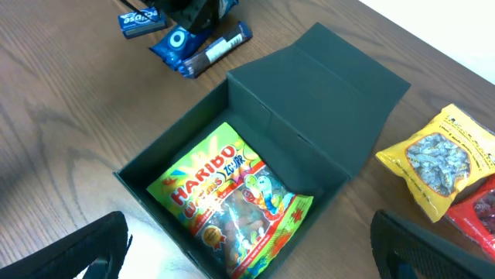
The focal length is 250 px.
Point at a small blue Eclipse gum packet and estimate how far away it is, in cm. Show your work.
Pixel: (138, 25)
Opposite edges: (140, 15), (146, 33)
Apparent span = √((146 − 140)² + (33 − 15)²) = 19 px
Physical span ≈ 3.1 cm
Distance from the camera = focal length × physical span ÷ apparent span = 250 × 3.1 ÷ 19 = 40.8 cm
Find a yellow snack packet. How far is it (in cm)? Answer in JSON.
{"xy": [442, 159], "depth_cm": 34.5}
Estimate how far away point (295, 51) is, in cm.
43.7
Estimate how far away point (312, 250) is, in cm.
32.7
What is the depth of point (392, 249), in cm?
8.0
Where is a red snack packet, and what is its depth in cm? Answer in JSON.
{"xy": [472, 214], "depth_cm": 32.4}
